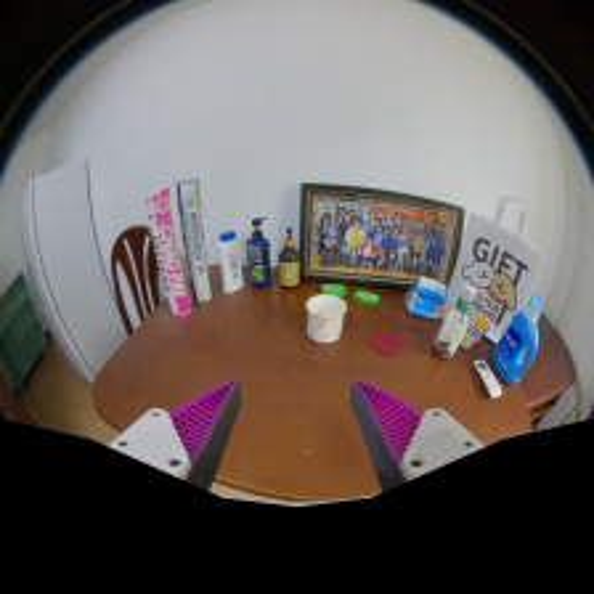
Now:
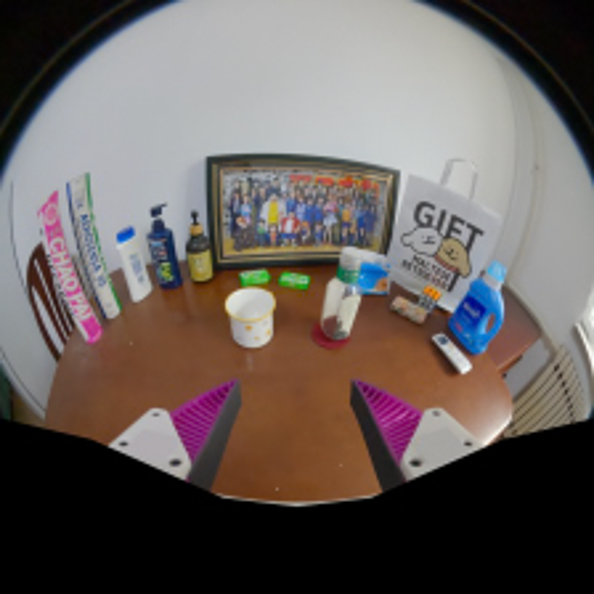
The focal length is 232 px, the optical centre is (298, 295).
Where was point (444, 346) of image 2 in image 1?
[482, 370]
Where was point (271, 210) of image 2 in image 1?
[354, 235]
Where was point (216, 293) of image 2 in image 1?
[298, 297]
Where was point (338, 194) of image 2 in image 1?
[411, 227]
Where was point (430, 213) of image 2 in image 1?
[486, 249]
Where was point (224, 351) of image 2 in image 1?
[297, 341]
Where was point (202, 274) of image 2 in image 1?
[290, 281]
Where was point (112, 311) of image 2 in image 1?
[204, 296]
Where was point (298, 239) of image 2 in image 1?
[374, 264]
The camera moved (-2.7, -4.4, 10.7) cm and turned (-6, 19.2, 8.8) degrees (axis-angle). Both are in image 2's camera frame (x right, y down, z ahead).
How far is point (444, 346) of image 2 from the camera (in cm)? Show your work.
In image 1: (482, 370)
Lens distortion: too large to triangulate
Depth by eye: about 47.4 cm
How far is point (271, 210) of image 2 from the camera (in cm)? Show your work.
In image 1: (354, 235)
Lens distortion: small
With the camera's turn undone = (354, 235) rotated by (6, -19.2, -8.8) degrees = (264, 207)
Disparity in x = 264 - 271 = -7 px, too small to triangulate
Depth by eye: about 63.4 cm
